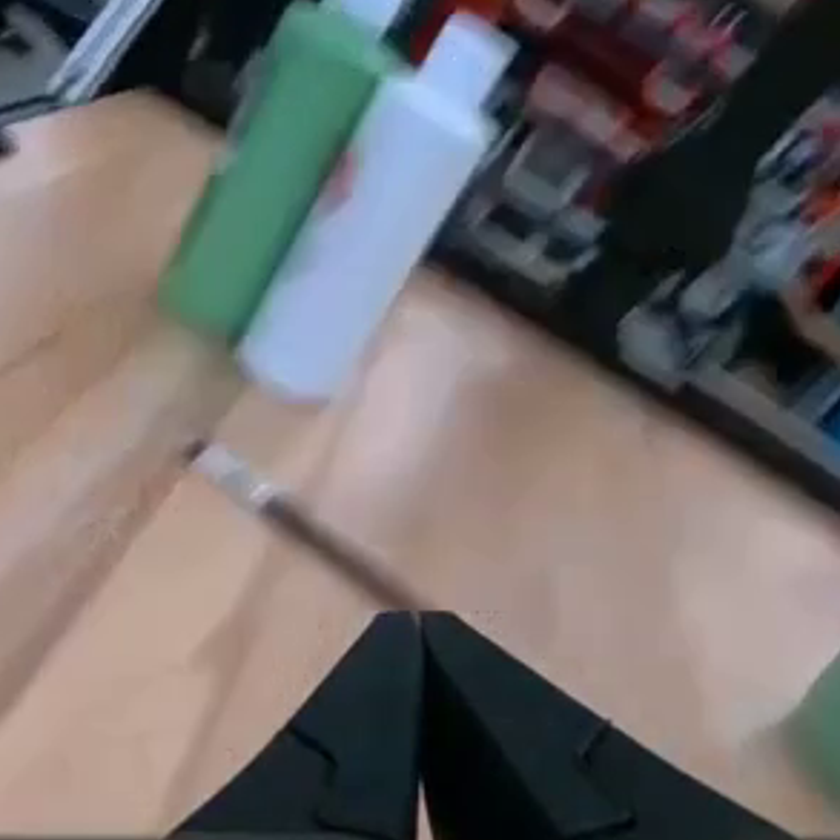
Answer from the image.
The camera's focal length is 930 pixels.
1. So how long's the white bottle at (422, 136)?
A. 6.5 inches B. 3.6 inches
A
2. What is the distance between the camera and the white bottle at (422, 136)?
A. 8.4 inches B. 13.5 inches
B
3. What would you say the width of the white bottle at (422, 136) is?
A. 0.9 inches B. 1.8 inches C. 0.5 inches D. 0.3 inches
B
